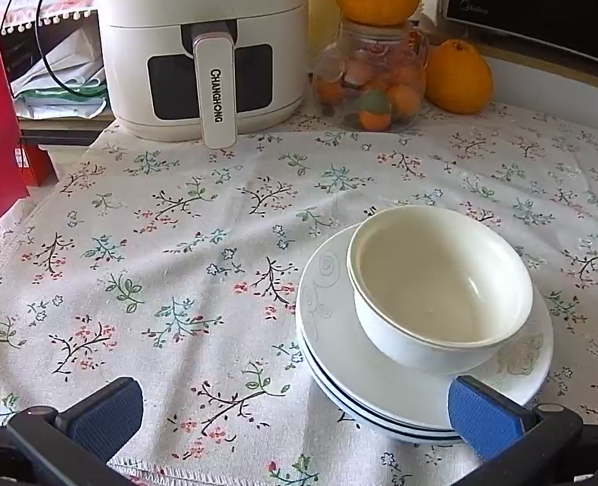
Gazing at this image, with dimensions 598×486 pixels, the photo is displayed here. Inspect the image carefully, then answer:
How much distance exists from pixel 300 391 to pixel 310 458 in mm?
48

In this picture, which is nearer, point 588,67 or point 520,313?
point 520,313

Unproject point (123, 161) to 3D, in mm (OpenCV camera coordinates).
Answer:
(-192, -91, 489)

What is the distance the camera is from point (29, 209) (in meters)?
0.481

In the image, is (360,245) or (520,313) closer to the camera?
(520,313)

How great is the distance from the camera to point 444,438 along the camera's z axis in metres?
0.252

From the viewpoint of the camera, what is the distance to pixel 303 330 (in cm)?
28.0

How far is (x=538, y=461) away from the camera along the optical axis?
70 mm

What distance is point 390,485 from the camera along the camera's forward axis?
250 mm

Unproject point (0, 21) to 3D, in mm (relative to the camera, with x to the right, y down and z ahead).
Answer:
(-562, -430, 696)

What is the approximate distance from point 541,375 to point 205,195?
1.099 ft

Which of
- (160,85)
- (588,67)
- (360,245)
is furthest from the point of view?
(588,67)

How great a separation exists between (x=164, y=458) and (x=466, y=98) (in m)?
0.557

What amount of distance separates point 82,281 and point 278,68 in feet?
0.989

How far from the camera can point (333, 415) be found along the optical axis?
28.6cm

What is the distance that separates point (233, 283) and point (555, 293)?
281mm

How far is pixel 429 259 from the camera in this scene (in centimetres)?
31.8

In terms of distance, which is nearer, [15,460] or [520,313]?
[15,460]

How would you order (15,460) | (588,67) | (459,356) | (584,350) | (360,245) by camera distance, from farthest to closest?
(588,67) → (584,350) → (360,245) → (459,356) → (15,460)

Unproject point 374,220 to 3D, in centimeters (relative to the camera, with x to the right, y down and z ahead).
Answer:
(4.9, -1.5, 30.3)

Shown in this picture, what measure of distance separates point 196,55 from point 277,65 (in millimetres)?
119

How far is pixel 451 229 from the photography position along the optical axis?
1.034 feet

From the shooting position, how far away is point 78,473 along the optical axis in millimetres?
67
